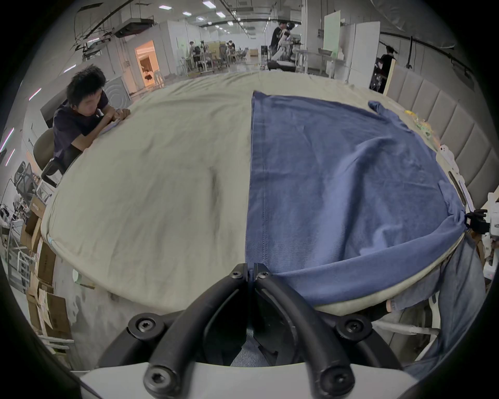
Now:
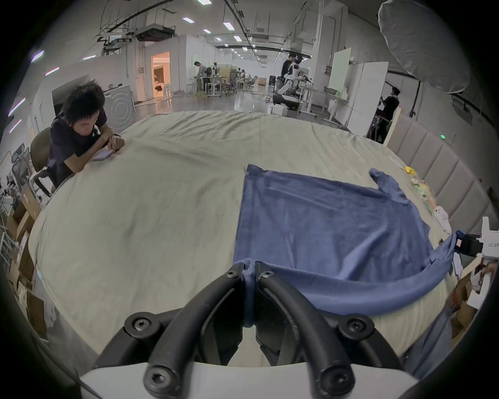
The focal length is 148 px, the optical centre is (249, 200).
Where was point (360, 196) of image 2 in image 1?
[361, 115]
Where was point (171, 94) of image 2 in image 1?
[163, 79]
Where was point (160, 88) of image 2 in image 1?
[149, 77]
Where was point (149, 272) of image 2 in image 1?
[167, 167]
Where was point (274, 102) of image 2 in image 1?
[270, 68]
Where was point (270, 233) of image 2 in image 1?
[283, 126]
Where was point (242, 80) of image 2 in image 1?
[233, 54]
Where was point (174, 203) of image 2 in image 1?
[190, 122]
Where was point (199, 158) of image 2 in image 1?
[208, 98]
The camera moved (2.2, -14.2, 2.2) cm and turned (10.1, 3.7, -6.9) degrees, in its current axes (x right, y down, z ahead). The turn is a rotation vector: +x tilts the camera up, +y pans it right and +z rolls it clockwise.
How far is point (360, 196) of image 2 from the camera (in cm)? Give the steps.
Same point in image 1: (361, 115)
Lens distortion: too large to triangulate
Depth ≈ 34.6 cm
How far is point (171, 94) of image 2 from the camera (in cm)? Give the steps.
Same point in image 1: (163, 79)
Lens distortion: too large to triangulate
Depth ≈ 454.2 cm
